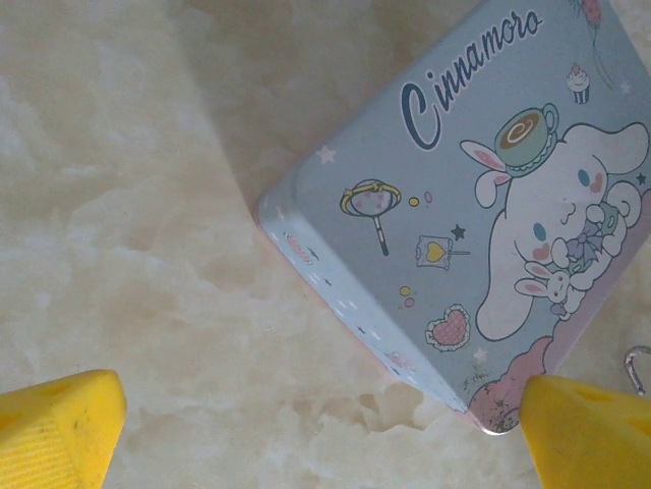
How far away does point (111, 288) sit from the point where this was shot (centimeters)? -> ~17.2 cm
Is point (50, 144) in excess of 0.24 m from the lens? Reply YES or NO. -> NO
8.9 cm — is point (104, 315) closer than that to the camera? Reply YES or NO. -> NO
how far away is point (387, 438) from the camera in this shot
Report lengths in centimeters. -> ~21.6 cm
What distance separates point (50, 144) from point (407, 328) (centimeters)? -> ~16.2 cm
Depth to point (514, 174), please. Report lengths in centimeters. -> ~15.5 cm
